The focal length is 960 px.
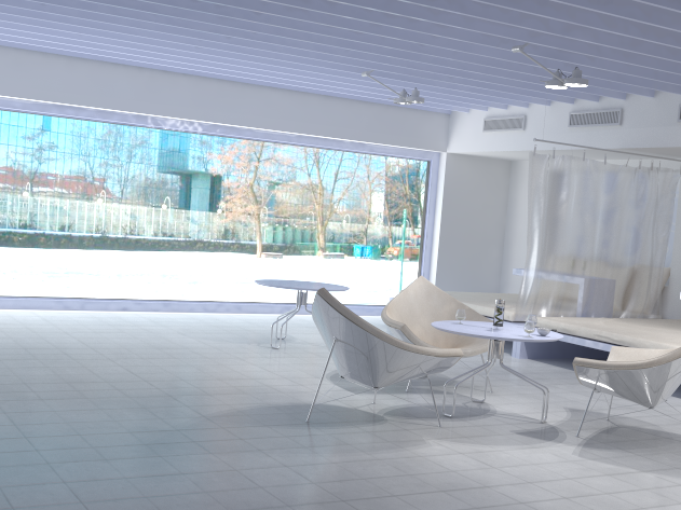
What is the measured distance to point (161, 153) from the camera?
11600mm

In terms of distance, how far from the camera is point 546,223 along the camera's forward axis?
8692mm

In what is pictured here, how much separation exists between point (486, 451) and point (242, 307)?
5.83m

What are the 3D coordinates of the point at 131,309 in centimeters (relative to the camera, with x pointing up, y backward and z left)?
(-57, -987, 215)

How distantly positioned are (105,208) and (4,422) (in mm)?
6726

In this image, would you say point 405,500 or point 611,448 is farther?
point 611,448

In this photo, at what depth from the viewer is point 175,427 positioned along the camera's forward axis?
16.3ft

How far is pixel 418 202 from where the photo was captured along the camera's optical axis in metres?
13.5

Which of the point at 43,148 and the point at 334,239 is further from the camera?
the point at 334,239

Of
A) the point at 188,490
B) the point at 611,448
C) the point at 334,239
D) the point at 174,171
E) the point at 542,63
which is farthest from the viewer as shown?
the point at 334,239

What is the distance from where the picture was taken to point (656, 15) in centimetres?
573

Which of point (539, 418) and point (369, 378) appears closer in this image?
point (369, 378)

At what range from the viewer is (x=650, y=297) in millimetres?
9459

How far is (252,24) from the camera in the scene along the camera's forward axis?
710 centimetres

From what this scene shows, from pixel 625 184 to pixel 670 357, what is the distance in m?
4.19

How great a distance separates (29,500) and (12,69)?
247 inches

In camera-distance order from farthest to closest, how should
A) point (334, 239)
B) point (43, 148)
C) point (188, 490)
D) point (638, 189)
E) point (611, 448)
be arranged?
point (334, 239), point (43, 148), point (638, 189), point (611, 448), point (188, 490)

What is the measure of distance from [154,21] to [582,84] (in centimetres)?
315

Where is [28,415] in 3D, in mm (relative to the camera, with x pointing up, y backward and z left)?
(-838, -5002, 1621)

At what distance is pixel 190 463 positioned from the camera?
432 cm

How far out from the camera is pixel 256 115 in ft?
33.6

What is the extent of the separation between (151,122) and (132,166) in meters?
1.72

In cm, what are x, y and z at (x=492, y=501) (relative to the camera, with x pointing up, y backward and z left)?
(-106, -406, -65)
